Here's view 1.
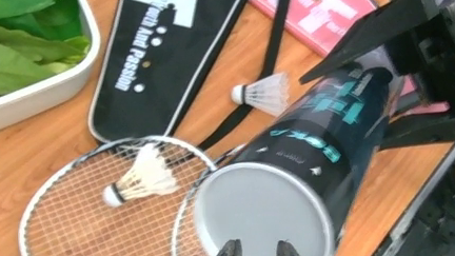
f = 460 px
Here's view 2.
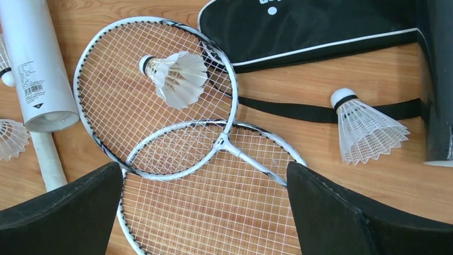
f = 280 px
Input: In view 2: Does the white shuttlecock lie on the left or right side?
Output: right
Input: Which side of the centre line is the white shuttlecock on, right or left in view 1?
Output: left
